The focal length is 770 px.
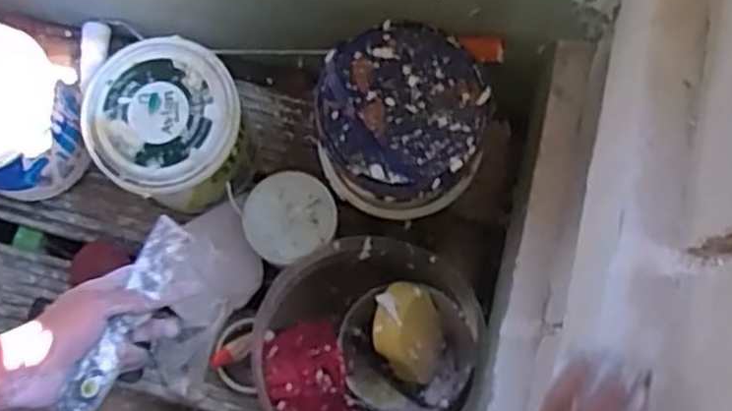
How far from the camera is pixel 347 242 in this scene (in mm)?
854

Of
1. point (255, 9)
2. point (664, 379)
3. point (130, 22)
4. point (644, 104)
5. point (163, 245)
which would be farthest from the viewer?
point (130, 22)

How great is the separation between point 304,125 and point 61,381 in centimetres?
59.5

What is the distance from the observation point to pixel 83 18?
104.5 cm

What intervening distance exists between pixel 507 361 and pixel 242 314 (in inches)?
15.13

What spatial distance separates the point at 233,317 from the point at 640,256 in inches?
24.31

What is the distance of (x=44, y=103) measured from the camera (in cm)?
89.2

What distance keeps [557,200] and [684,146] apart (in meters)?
0.28

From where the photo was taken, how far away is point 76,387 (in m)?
0.55

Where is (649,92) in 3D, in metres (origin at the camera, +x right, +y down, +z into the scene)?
(0.189, -0.075, 0.530)

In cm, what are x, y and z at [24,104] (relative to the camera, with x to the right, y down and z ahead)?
(-39.6, -11.7, 86.6)

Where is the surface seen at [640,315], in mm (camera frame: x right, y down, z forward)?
(164, 66, 476)

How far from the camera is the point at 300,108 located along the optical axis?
1072mm

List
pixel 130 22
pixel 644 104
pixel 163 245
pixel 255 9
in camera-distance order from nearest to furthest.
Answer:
pixel 644 104, pixel 163 245, pixel 255 9, pixel 130 22

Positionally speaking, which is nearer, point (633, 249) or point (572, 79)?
point (633, 249)

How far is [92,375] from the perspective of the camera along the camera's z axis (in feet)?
1.83

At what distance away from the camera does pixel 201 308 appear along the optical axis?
94.1cm

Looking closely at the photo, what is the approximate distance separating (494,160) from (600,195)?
0.53m

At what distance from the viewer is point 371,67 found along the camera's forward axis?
0.70 metres

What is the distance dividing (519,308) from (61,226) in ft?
2.10

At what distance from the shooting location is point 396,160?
688mm

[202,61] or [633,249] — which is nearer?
[633,249]

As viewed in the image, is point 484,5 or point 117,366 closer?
point 117,366
